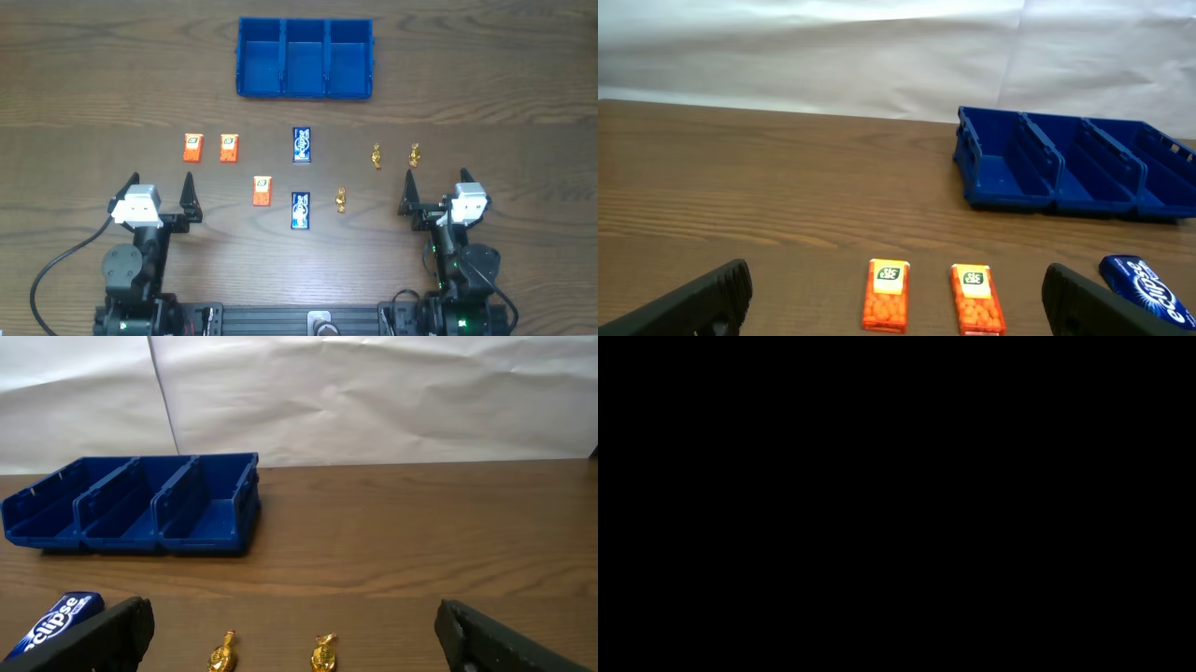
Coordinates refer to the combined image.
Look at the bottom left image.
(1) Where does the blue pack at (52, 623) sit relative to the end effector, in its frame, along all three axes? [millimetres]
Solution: 225 to the left, 150 down, 114 forward
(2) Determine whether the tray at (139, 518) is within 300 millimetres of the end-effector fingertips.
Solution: nope
